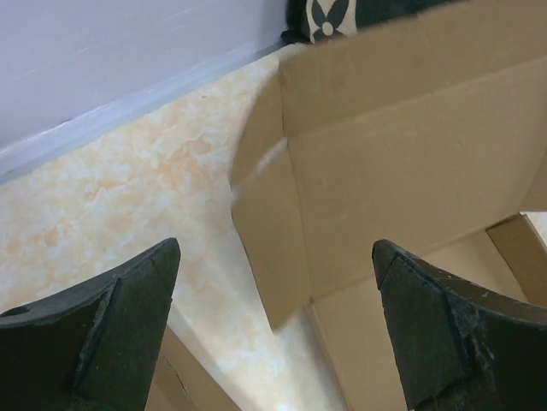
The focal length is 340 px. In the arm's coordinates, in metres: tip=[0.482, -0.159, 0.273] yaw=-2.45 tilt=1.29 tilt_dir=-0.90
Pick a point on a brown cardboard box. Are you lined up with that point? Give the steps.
Brown cardboard box: at (402, 132)
Where the gripper would land, going straight down: (266, 313)
Gap right in the picture ≈ 0.089 m
Gap up in the picture ≈ 0.100 m
Picture right, in the arm's axes = (cos(yaw), sin(yaw)) = (cos(-2.45), sin(-2.45)) = (-0.770, -0.638)
Picture up, in the arm's axes = (-sin(yaw), cos(yaw)) = (0.638, -0.770)
Move = gap right × picture right + gap up × picture up = 0.089 × (-0.770, -0.638) + 0.100 × (0.638, -0.770) = (-0.005, -0.134) m
Goal = tip + move = (0.482, -0.159) + (-0.005, -0.134) = (0.477, -0.293) m
Length of the move = √((-0.005)² + (-0.134)²) = 0.134 m
Lined up (within 0.02 m)? 0.134 ≥ 0.02, so no
